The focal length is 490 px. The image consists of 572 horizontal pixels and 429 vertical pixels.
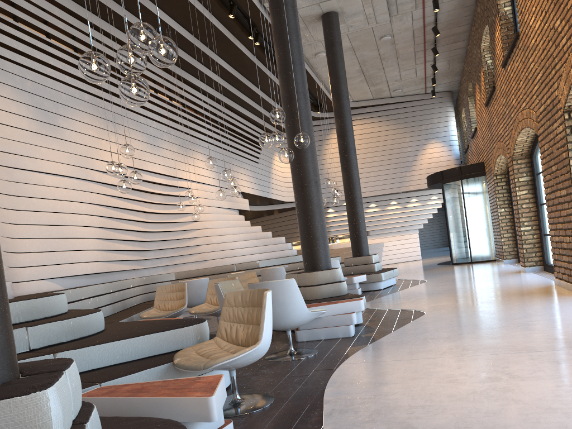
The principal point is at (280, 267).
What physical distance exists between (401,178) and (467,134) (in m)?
3.04

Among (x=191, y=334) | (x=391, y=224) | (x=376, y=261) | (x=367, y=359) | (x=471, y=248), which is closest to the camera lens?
(x=191, y=334)

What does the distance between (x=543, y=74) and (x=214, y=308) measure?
215 inches

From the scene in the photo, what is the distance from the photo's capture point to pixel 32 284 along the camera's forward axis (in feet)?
20.5

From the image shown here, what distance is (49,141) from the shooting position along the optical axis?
6.87 metres

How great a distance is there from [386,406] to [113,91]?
301 inches

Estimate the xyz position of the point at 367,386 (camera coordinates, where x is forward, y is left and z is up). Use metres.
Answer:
(3.40, -0.60, -0.82)

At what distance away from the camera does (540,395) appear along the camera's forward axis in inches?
110

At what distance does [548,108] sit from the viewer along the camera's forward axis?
6.45 meters

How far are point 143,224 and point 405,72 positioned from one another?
1028cm

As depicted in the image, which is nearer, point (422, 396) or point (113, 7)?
point (422, 396)

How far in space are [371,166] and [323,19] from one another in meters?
8.34

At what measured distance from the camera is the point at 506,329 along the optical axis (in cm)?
465

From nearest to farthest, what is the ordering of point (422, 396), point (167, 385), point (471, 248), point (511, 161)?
point (167, 385) < point (422, 396) < point (511, 161) < point (471, 248)

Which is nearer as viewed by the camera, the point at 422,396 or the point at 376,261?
the point at 422,396

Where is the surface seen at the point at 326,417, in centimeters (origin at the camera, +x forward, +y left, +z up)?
(289, -27, -88)

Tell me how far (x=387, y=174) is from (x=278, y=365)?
15.2m

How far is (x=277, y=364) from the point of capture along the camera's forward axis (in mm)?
4504

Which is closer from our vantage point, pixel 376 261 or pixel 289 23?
pixel 289 23

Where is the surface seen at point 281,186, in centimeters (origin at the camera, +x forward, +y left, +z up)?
(1782, -4, 295)

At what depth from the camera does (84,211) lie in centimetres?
742

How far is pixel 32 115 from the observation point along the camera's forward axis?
21.7 feet

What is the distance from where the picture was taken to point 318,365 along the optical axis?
4241mm
